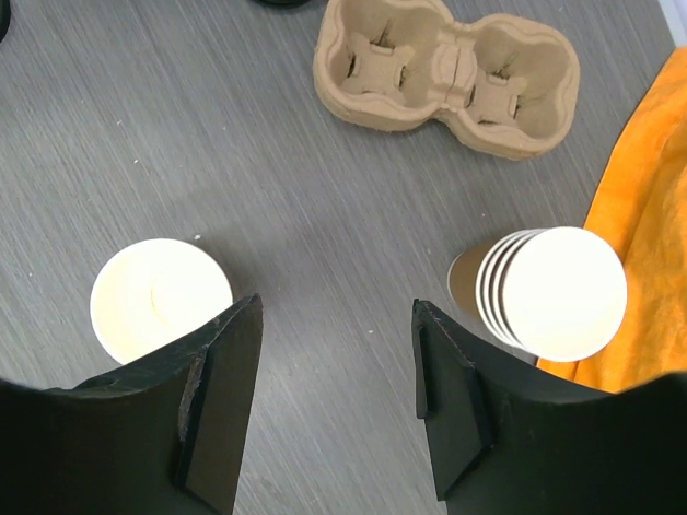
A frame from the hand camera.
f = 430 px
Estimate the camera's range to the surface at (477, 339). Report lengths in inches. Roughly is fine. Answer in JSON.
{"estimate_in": 4}
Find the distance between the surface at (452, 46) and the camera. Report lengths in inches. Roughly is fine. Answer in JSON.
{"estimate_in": 13}
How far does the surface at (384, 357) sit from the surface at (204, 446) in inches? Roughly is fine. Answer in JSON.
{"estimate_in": 12}
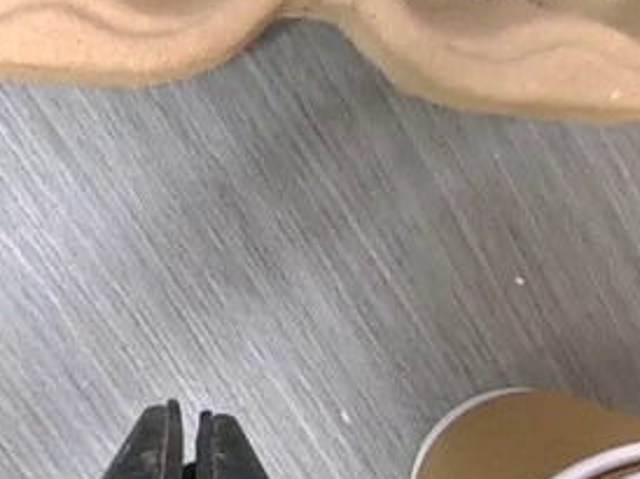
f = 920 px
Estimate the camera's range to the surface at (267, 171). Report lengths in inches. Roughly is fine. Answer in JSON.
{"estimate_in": 10}
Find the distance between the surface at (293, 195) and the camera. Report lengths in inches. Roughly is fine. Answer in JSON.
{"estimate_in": 10}
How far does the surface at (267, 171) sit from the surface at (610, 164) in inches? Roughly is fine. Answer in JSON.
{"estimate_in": 4}
